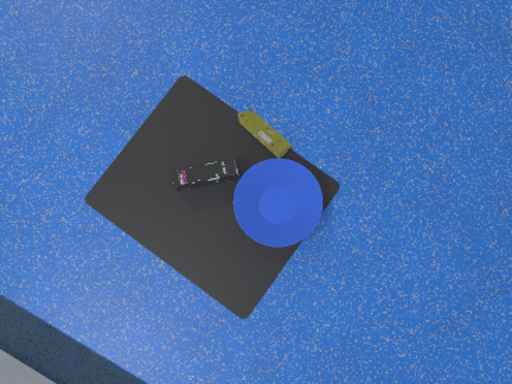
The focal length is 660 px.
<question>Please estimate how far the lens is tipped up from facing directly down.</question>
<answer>10 degrees</answer>
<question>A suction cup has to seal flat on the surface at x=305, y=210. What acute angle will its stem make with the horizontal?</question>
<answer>52 degrees</answer>
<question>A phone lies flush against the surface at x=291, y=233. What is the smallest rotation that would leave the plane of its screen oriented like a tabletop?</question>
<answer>38 degrees</answer>
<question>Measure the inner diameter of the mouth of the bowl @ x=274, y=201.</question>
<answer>11.4 cm</answer>
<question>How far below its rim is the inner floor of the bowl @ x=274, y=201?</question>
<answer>2.5 cm</answer>
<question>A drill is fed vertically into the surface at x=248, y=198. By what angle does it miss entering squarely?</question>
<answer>38 degrees</answer>
